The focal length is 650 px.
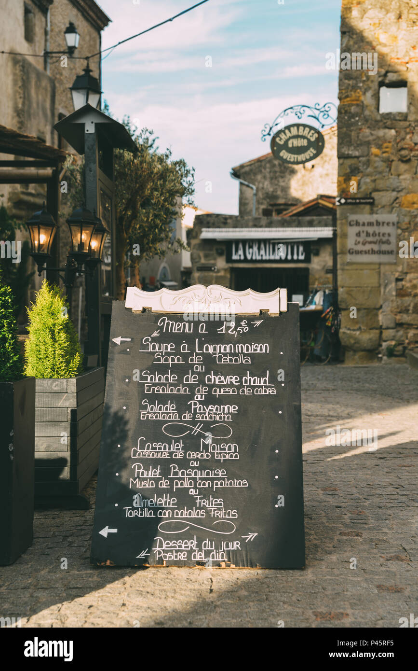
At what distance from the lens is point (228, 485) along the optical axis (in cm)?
356

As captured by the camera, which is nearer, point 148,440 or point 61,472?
point 148,440

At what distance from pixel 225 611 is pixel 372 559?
107cm

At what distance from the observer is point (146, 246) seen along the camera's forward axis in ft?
60.7

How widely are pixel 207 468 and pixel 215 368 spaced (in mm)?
577

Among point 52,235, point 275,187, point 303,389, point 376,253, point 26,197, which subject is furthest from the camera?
point 275,187

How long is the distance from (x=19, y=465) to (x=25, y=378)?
49cm

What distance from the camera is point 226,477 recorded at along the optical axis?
357cm

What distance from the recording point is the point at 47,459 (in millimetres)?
4359

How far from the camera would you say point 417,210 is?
13.8 meters

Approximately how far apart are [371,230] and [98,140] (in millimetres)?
8765

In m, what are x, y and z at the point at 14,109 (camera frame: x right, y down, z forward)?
(-5.08, -5.91, 16.91)

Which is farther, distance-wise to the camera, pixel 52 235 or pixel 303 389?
pixel 303 389

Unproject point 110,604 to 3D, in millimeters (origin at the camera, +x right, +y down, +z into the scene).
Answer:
(-463, 1264, 3041)

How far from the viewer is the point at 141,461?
361cm

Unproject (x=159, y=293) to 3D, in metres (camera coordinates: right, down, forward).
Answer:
(-0.30, -0.25, 3.88)

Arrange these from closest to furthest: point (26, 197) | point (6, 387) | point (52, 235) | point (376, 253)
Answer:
point (6, 387) → point (52, 235) → point (376, 253) → point (26, 197)

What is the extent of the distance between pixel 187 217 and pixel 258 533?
117 feet

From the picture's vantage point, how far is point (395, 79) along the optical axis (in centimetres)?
1371

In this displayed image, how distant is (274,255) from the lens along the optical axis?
17.3 meters

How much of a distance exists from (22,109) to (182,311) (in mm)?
15269

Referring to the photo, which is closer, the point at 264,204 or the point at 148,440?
the point at 148,440

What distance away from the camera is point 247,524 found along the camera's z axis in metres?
3.48
